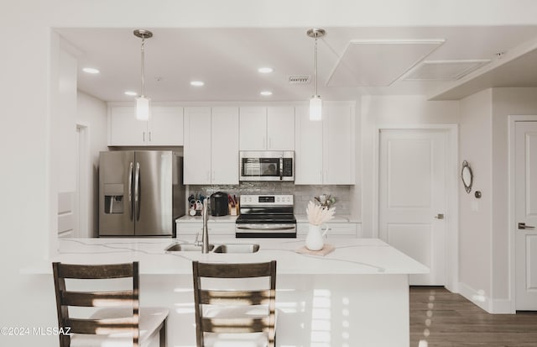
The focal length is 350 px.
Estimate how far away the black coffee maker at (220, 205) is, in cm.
468.0
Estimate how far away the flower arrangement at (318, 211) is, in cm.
232.8
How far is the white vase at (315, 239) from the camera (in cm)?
235.2
